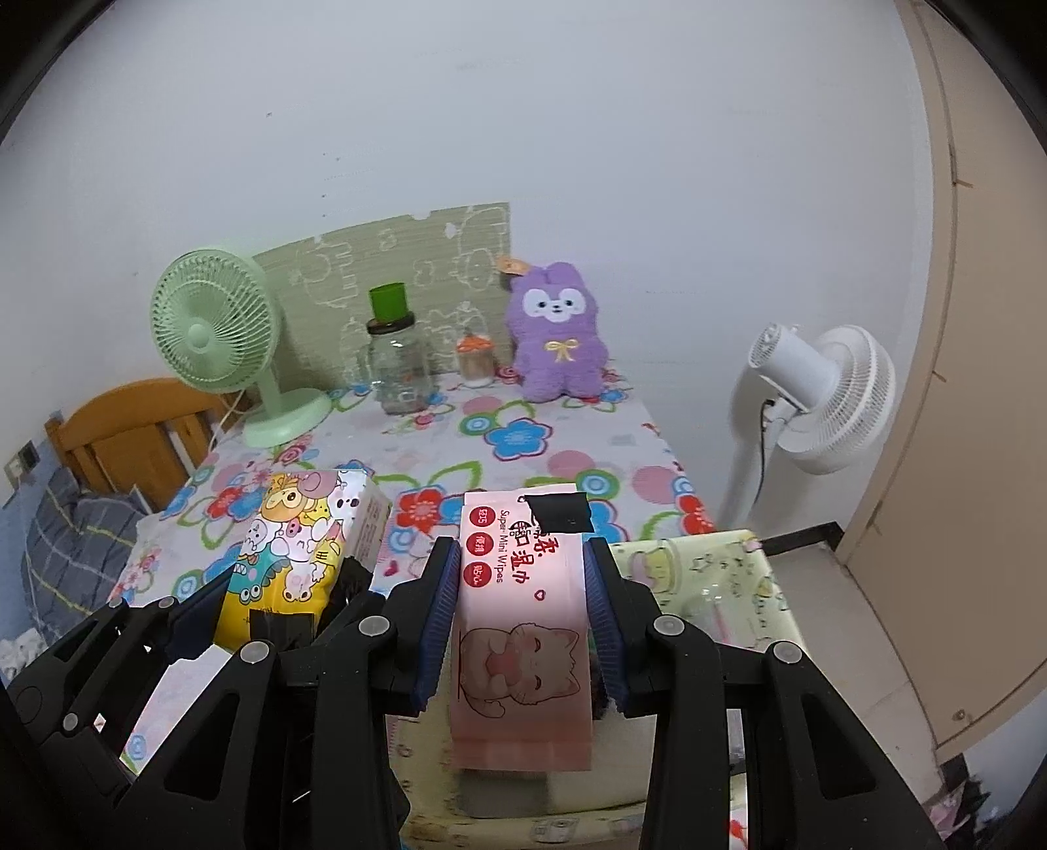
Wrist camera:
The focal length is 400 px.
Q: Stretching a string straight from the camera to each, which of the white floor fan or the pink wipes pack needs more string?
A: the white floor fan
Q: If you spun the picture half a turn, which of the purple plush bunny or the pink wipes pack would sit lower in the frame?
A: the purple plush bunny
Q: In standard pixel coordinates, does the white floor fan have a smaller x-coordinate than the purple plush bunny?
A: no
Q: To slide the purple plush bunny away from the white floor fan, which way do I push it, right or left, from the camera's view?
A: left
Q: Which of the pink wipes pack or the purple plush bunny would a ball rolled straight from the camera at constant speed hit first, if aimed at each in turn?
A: the pink wipes pack
